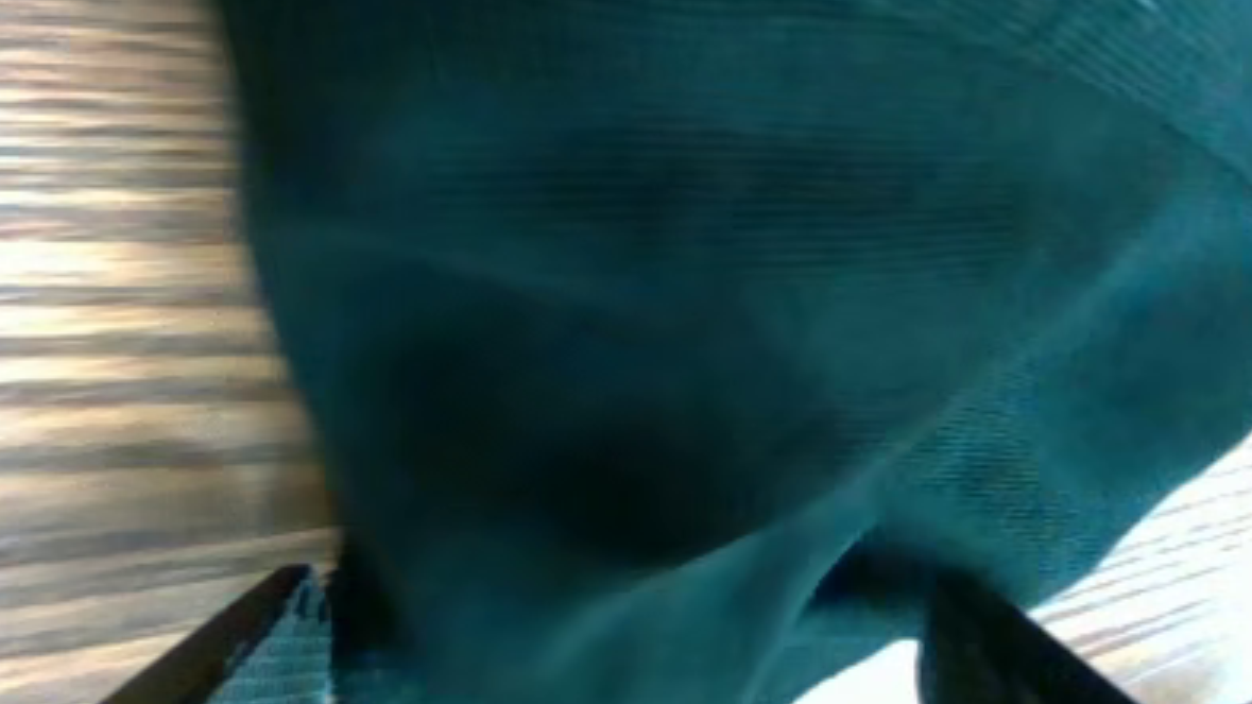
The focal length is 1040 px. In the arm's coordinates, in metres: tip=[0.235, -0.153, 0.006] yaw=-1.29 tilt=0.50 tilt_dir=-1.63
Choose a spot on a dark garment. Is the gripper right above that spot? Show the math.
Dark garment: pixel (896, 52)
Spot straight below the gripper: (589, 560)
Gap right in the picture ≈ 0.035 m
Gap up in the picture ≈ 0.044 m
Picture right, in the arm's axes = (cos(yaw), sin(yaw)) = (cos(-1.29), sin(-1.29)) = (0.277, -0.961)
Picture up, in the arm's axes = (-sin(yaw), cos(yaw)) = (0.961, 0.277)
Move = gap right × picture right + gap up × picture up = 0.035 × (0.277, -0.961) + 0.044 × (0.961, 0.277) = (0.052, -0.021) m
New position = tip + move = (0.235, -0.153) + (0.052, -0.021) = (0.287, -0.174) m
Length of the move = √(0.052² + (-0.021)²) = 0.056 m
Lined up (within 0.02 m)? 0.056 ≥ 0.02, so no
